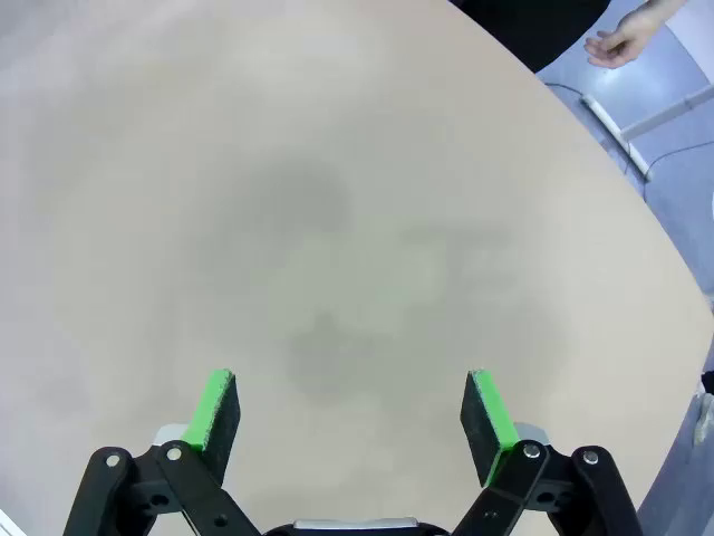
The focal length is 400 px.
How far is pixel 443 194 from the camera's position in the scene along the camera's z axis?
0.286 m

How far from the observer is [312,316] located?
0.256 meters

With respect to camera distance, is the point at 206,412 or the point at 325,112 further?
the point at 325,112

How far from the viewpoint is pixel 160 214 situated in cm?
24.4

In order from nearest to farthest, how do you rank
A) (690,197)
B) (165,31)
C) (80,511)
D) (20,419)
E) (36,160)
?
(80,511), (20,419), (36,160), (165,31), (690,197)

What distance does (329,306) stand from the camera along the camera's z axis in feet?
0.850

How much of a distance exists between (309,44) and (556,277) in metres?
0.270

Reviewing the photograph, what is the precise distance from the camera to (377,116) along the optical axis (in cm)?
28.4

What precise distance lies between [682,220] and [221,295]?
2016 mm

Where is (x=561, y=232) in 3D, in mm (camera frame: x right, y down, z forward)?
(168, -35, 305)

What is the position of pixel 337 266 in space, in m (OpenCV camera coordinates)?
(-0.013, -0.006, 0.263)

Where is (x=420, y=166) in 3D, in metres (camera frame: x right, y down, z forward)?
(0.045, -0.079, 0.285)

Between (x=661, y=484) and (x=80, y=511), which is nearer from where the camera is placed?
(x=80, y=511)

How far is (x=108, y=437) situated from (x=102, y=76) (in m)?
0.268

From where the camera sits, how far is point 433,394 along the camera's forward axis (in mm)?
266

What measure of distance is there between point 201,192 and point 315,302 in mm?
105

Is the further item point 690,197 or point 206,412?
point 690,197

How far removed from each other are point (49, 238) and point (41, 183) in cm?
4.5

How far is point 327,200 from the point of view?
26.8 centimetres

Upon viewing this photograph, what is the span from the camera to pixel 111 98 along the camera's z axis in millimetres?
246

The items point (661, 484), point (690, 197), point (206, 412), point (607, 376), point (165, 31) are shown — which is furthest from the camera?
point (690, 197)

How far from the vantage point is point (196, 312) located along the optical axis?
0.242m

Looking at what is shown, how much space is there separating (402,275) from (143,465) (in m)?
0.210
